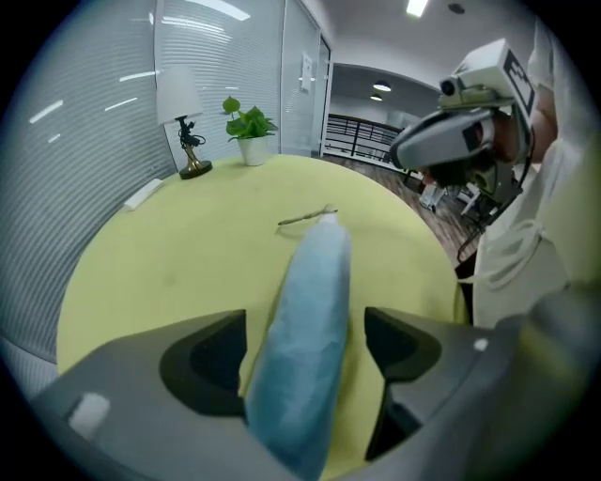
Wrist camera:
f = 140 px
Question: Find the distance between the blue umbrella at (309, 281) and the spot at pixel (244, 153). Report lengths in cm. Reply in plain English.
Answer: Around 49.3 cm, point to point.

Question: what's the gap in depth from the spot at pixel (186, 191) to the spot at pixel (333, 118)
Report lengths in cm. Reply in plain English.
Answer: Just about 237.4 cm.

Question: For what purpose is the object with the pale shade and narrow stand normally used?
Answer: It is normally used to provide light.

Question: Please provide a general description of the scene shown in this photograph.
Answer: The photograph shows a rounded table in an indoor space, with a long blue object lying between the jaws of a gripper. A lamp and a potted plant stand towards the far side of the table, beside panels with horizontal blinds. On the right, a person is holding another gripper-like device.

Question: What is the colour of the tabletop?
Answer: Yellowish green

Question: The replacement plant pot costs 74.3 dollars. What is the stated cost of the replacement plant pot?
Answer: 74.3 dollars

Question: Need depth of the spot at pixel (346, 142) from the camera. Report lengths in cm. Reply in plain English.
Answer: That's 297.3 cm.

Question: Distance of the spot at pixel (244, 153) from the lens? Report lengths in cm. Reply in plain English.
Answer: 41.4 cm, roughly.

